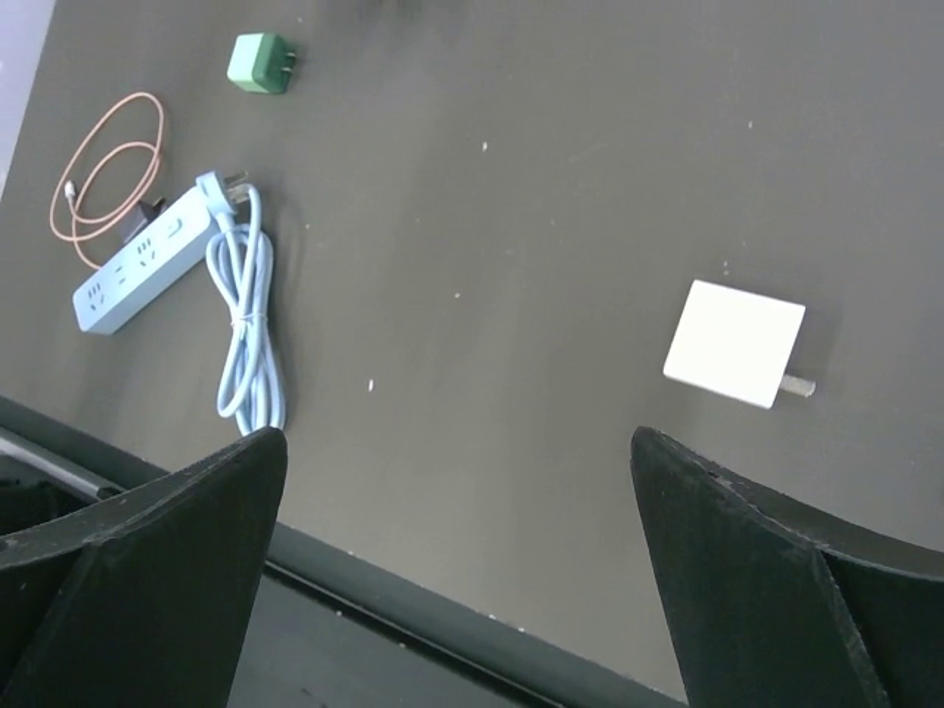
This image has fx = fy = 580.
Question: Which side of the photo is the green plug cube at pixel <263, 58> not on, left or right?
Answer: Right

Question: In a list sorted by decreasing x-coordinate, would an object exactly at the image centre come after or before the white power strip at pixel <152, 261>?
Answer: Before

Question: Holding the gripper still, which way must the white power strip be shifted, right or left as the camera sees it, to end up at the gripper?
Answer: Right

